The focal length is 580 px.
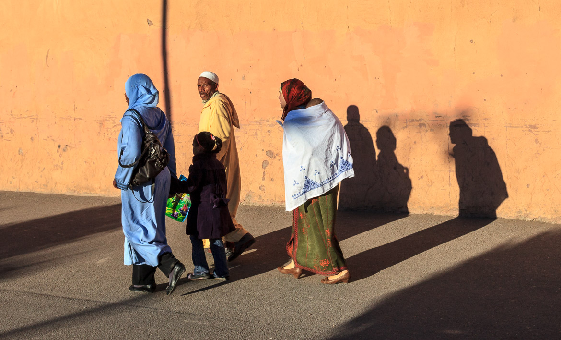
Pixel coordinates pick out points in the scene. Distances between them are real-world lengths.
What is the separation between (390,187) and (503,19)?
241cm

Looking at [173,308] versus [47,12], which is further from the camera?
[47,12]

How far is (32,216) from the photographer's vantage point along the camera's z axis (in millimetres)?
7918

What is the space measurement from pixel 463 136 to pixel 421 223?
1.17 meters

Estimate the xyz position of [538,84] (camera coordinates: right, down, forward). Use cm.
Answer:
(295, -98, 666)

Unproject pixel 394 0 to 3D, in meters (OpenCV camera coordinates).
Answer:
(1.42, -2.11, 7.24)

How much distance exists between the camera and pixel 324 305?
14.5 feet

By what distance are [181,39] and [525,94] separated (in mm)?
4741

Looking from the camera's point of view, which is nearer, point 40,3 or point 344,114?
point 344,114

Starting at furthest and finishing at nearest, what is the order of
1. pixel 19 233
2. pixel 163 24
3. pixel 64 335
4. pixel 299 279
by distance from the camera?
pixel 163 24
pixel 19 233
pixel 299 279
pixel 64 335

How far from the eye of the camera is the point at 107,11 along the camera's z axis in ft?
29.4

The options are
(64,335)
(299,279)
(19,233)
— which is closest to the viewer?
(64,335)

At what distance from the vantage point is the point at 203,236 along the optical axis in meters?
4.84

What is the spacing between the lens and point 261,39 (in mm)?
7984

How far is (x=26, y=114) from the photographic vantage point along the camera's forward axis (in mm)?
9602

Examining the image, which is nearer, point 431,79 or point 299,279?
point 299,279

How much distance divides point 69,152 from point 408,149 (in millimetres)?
5439

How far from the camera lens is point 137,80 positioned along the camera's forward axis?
15.1 feet

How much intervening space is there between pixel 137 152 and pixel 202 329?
1.39 m

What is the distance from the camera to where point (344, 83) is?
7570 millimetres

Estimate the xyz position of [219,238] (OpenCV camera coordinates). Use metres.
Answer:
(-0.52, 0.58, 4.91)

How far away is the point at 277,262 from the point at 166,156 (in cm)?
178

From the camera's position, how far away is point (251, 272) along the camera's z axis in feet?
17.6
